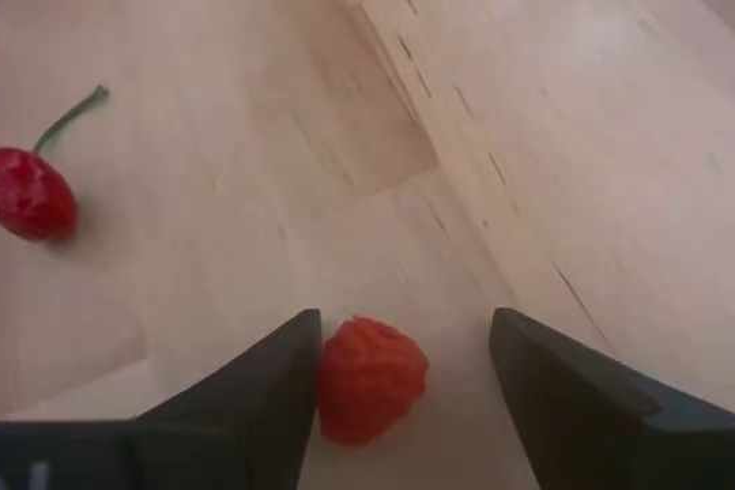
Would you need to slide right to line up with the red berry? No
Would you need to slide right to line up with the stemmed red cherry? No
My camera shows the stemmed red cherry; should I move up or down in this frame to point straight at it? Up
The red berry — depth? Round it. 9 centimetres
